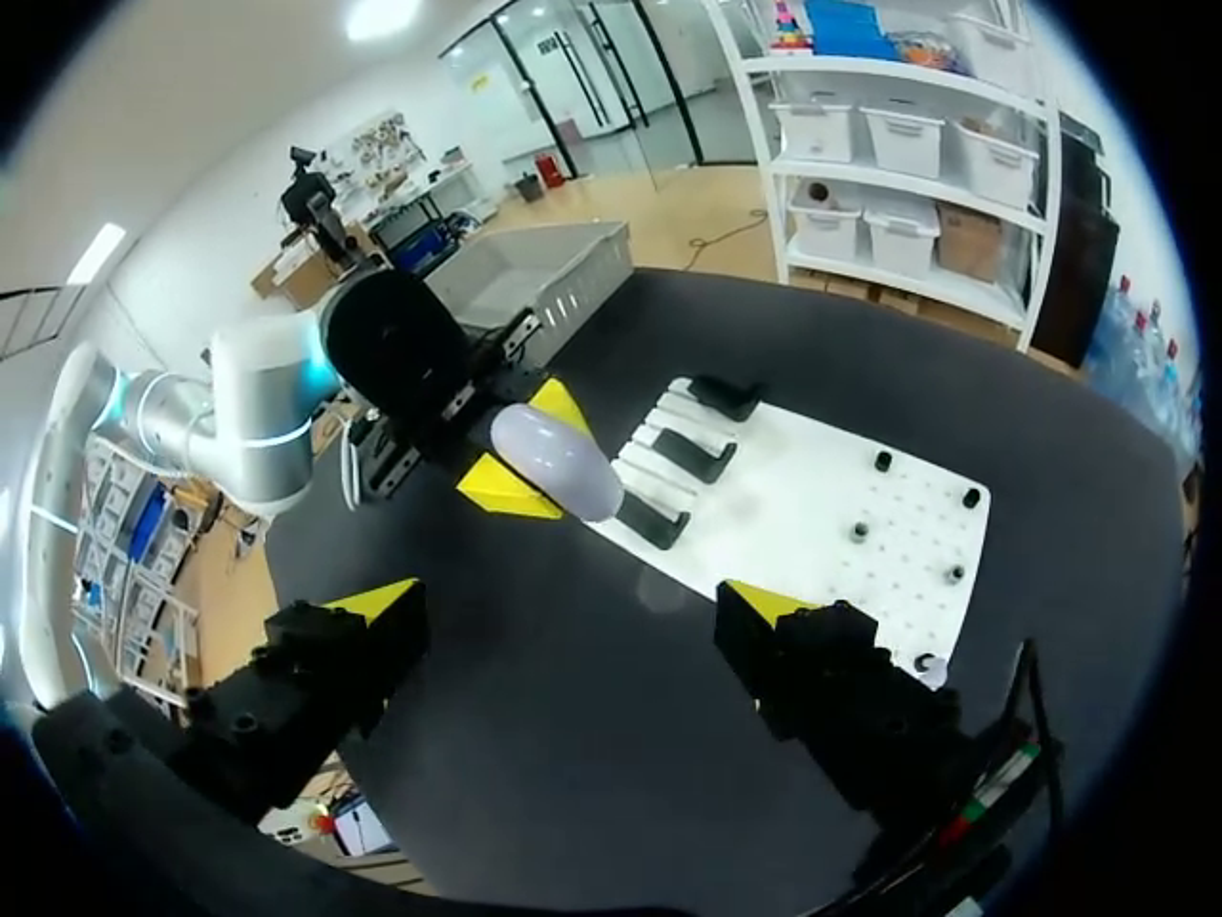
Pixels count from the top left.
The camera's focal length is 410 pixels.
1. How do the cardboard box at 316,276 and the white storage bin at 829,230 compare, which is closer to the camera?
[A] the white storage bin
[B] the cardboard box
[A] the white storage bin
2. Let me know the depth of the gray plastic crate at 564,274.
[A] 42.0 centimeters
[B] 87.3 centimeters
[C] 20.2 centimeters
[A] 42.0 centimeters
